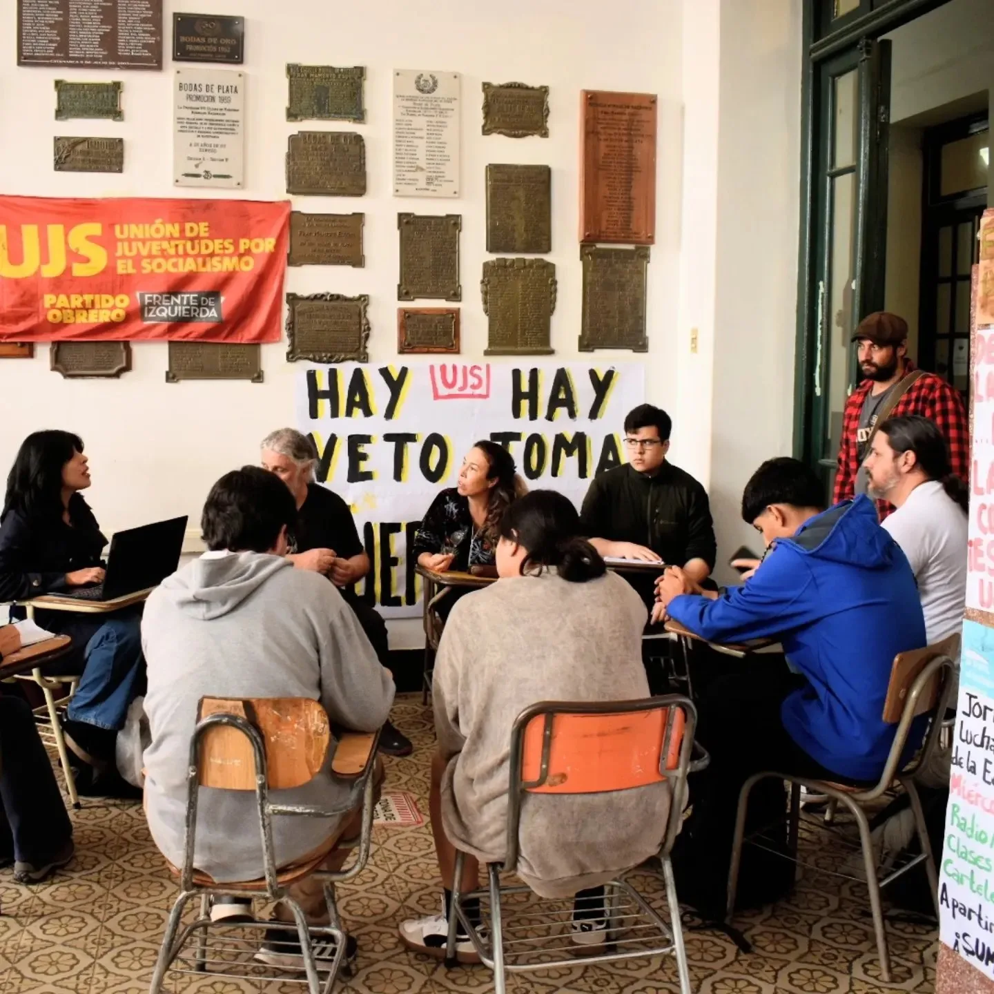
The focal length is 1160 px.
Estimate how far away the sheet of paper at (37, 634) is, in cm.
313.1
